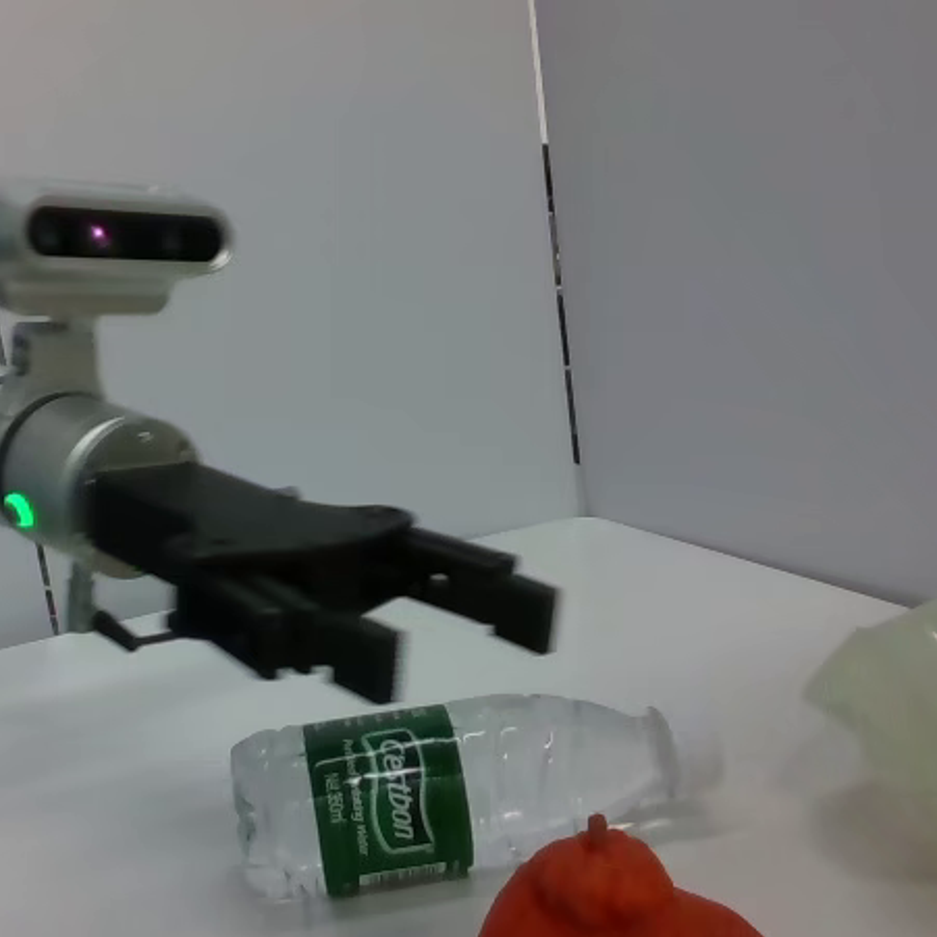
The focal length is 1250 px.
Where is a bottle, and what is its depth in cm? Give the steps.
Location: (395, 798)
Edge pixels: (239, 824), (716, 748)
Size in pixels = √((716 - 239)² + (824 - 748)²) = 483 px
True size ≈ 17.5 cm
Depth = focal length · true size / size in pixels = 1250 · 17.5 / 483 = 45.3 cm
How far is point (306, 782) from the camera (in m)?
0.448
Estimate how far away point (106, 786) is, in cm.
59.3
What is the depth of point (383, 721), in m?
0.463
